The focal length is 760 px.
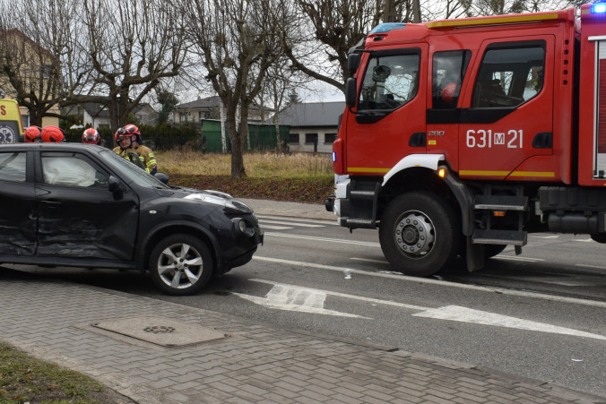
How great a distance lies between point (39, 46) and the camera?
97.4ft

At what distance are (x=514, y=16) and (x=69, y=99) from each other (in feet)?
82.3

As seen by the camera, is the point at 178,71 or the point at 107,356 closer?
the point at 107,356

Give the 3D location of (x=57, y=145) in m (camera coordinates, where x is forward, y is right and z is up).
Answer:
(8.40, -2.74, 0.63)

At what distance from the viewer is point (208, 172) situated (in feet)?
96.8

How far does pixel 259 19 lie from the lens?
2297 centimetres

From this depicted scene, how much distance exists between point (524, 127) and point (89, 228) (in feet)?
16.3

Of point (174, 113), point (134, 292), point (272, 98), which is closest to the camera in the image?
point (134, 292)

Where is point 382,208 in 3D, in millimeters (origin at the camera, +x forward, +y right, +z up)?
(9695, 1002, -76)

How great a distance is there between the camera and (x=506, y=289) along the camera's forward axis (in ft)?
28.4

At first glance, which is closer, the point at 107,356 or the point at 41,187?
the point at 107,356

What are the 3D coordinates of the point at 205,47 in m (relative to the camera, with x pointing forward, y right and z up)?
(24.41, -3.16, 5.01)

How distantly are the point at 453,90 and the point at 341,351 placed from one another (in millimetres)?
4439

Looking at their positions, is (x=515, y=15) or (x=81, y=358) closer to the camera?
(x=81, y=358)

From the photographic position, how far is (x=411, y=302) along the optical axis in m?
7.91

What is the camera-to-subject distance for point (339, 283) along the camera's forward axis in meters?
8.94

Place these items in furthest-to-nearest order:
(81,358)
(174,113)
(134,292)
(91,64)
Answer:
(174,113)
(91,64)
(134,292)
(81,358)

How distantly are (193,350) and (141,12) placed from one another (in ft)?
80.8

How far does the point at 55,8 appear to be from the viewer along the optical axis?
2912 centimetres

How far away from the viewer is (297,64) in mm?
22752

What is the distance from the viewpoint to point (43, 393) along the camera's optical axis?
173 inches

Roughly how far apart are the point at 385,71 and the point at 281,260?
2.97 m

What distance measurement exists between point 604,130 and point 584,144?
10.7 inches
